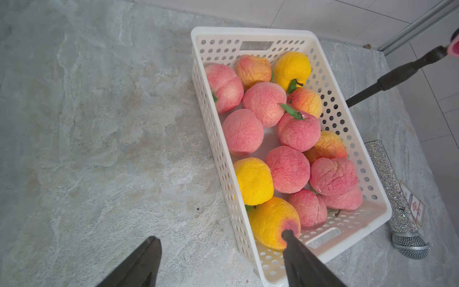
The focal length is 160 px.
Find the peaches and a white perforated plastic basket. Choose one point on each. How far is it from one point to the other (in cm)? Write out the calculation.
Peaches: at (288, 168), depth ≈ 23.7 cm
White perforated plastic basket: at (250, 32), depth ≈ 26.3 cm
Offset across the image ≈ 21.3 cm
Depth offset = 26.3 − 23.7 = 2.6 cm
Distance = √(offset across the image² + depth offset²) = √(21.3² + 2.6²) = 21.5 cm
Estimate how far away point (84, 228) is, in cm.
20.4
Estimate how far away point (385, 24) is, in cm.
46.5
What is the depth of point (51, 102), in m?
0.229
